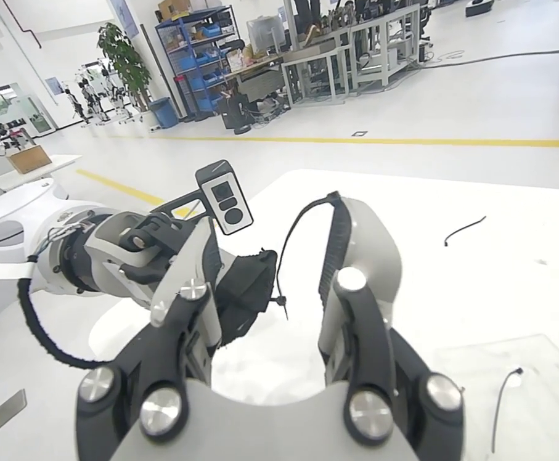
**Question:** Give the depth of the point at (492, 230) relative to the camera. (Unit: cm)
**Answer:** Roughly 41.5 cm.

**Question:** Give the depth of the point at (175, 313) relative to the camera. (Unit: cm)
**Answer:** Roughly 8.1 cm.

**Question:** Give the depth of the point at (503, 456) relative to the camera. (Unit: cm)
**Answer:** Roughly 22.8 cm.

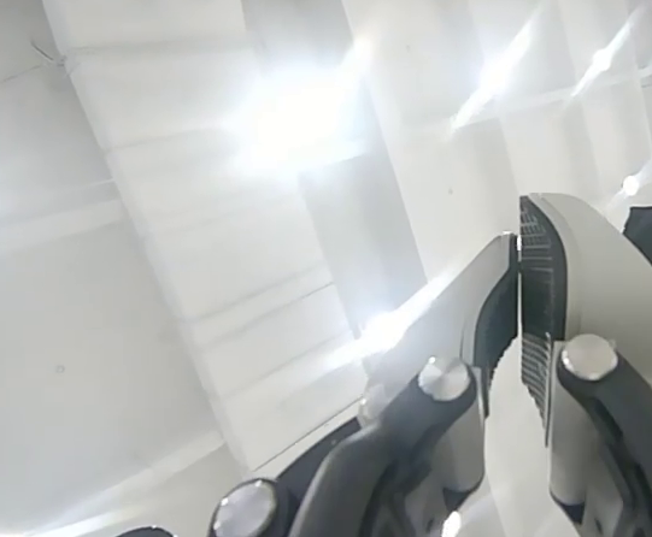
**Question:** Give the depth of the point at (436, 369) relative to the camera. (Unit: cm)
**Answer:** Roughly 8.7 cm.

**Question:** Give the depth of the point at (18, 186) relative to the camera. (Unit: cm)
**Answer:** Roughly 443.2 cm.

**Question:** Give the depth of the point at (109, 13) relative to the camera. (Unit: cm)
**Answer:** Roughly 445.9 cm.

